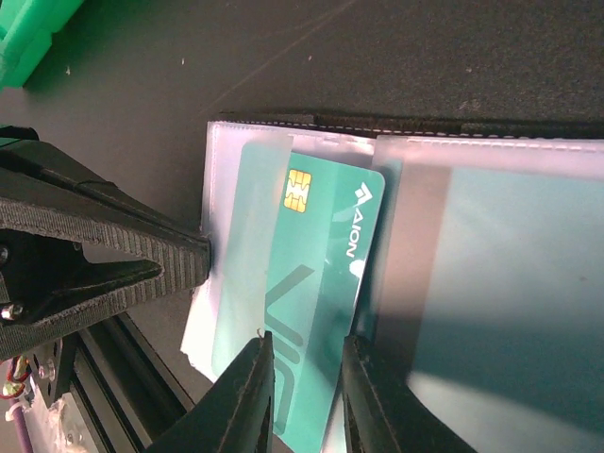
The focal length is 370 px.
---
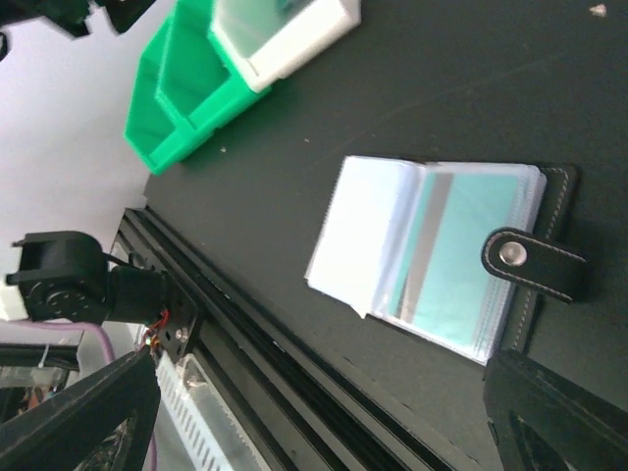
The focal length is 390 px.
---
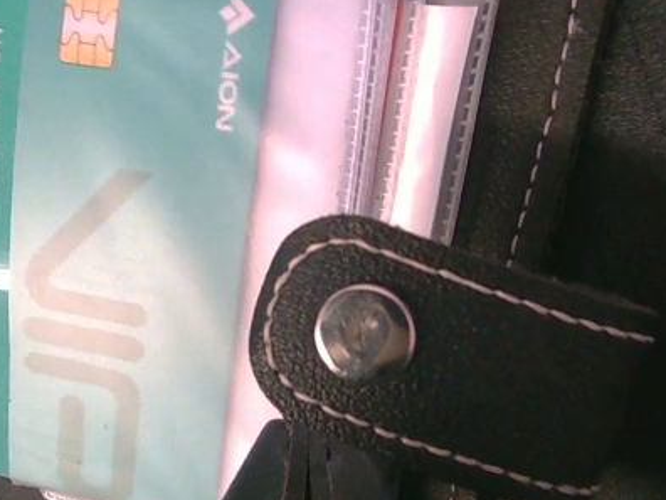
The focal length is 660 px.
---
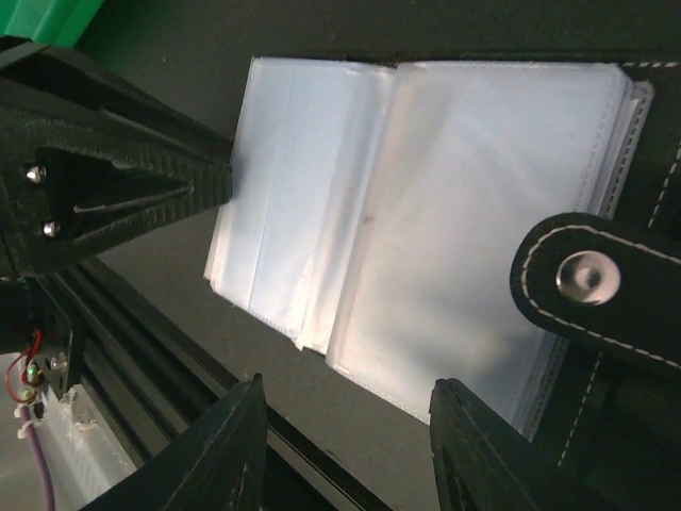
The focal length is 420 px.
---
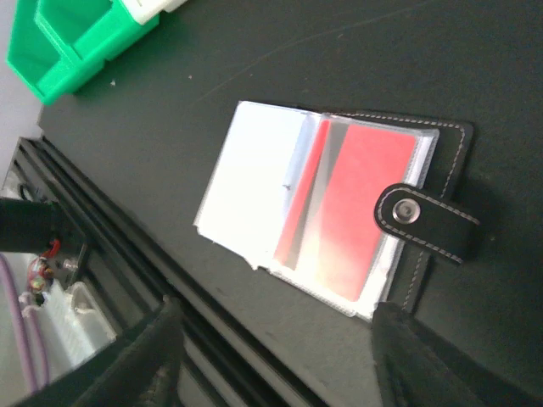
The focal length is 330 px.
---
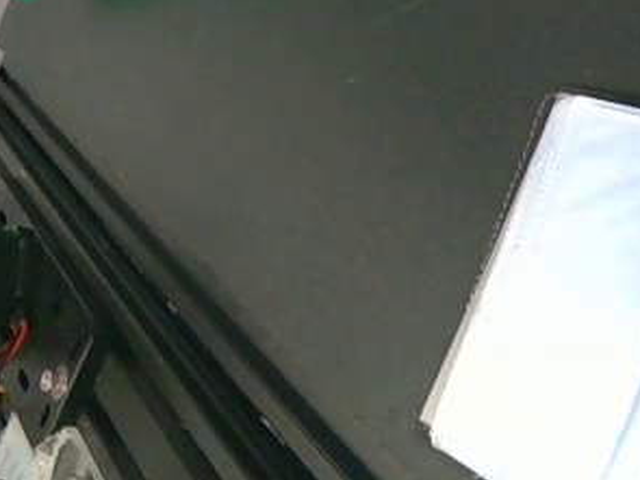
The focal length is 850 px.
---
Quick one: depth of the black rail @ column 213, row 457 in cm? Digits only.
30.5

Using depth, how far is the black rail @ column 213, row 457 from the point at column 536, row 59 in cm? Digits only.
17.6

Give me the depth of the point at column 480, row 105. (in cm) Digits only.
25.0

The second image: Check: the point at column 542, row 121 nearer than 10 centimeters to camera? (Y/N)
N

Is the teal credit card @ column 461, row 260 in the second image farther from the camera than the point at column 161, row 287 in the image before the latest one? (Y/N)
N

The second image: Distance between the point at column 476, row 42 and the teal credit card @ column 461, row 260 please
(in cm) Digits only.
13.6

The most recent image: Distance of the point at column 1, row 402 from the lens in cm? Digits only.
44.3

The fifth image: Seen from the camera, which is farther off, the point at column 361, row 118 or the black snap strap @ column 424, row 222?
point at column 361, row 118

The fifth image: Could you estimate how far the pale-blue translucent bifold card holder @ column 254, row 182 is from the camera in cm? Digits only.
20.8

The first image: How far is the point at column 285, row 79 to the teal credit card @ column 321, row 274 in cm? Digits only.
6.9

